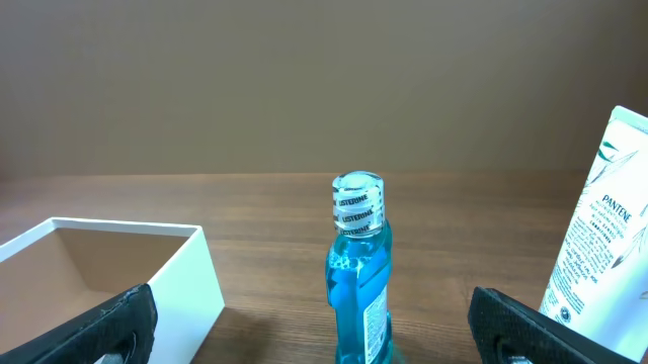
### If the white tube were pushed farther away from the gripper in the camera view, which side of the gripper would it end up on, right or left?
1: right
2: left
1

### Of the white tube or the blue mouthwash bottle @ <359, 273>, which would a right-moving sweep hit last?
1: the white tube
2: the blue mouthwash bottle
1

